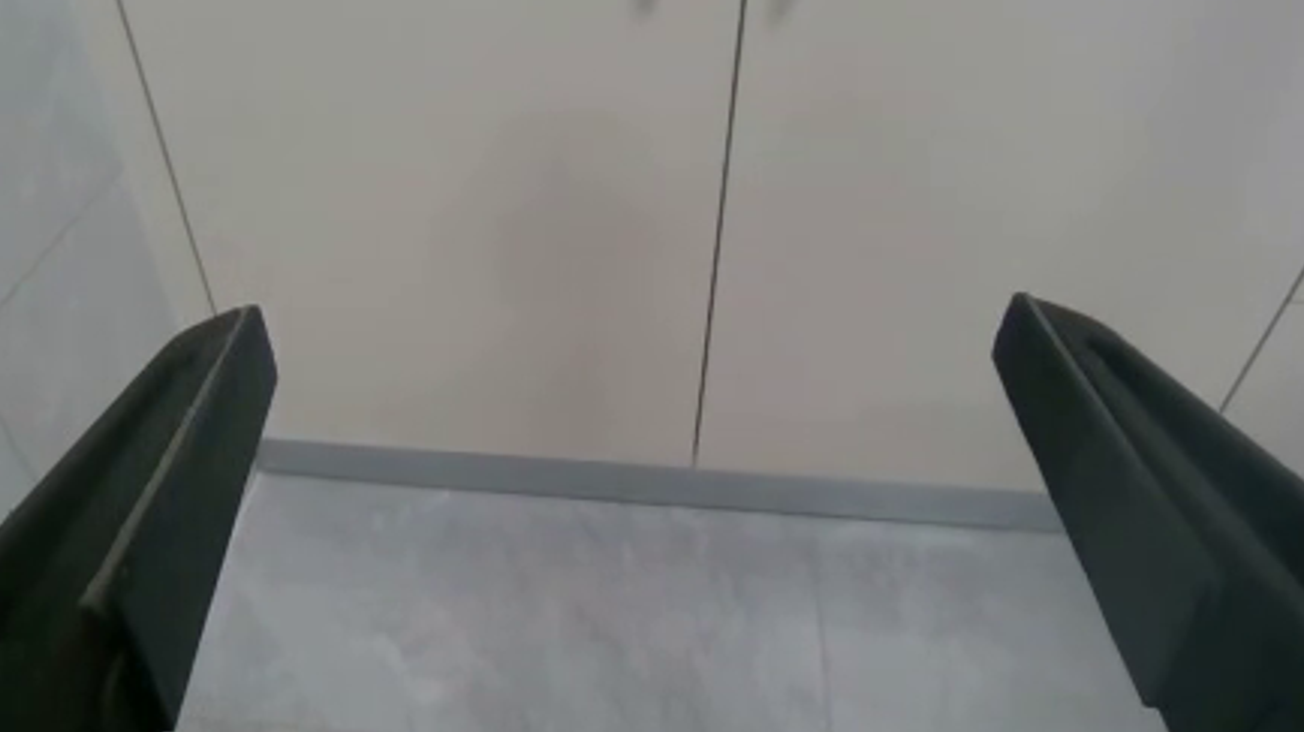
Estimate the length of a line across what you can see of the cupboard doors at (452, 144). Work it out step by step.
Real size ≈ 40.1 cm
Edge pixels: (173, 144), (724, 144)
Size in the image = 724 − 173 = 551 px
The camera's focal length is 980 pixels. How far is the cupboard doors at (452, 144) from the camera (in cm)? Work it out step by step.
Depth = focal length × real size / size in the image = 980 × 40.1 / 551 = 71.3 cm
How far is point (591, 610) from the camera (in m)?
0.935
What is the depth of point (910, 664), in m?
0.895
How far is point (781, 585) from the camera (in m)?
0.953
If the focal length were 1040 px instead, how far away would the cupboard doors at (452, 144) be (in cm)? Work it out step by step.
Depth = focal length × real size / size in the image = 1040 × 40.1 / 551 = 75.7 cm
